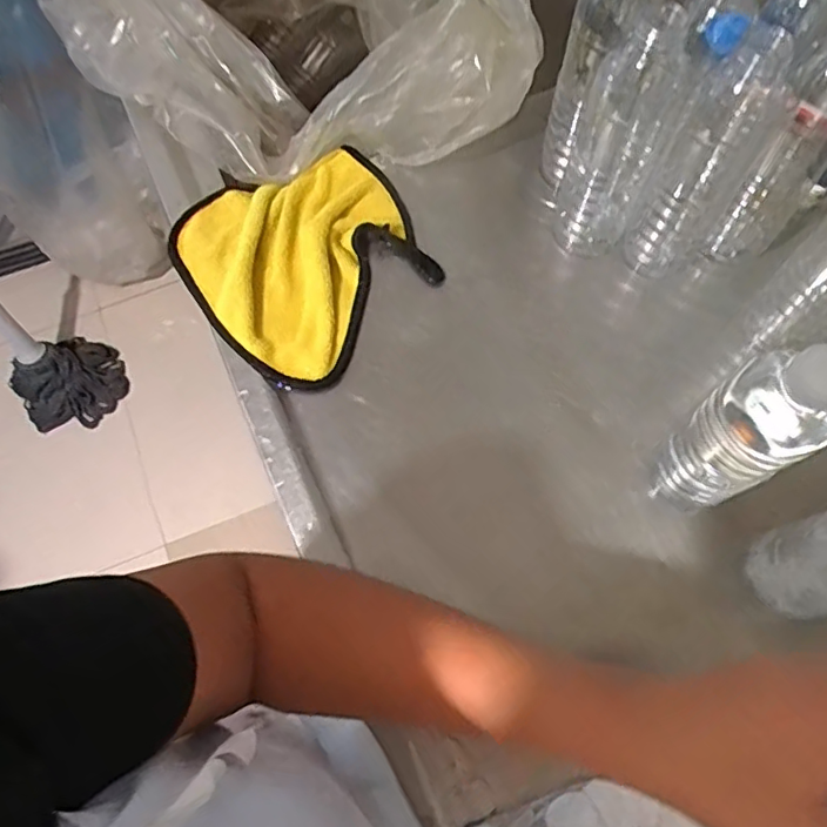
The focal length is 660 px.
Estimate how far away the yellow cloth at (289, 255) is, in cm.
58.0
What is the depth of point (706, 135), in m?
0.453
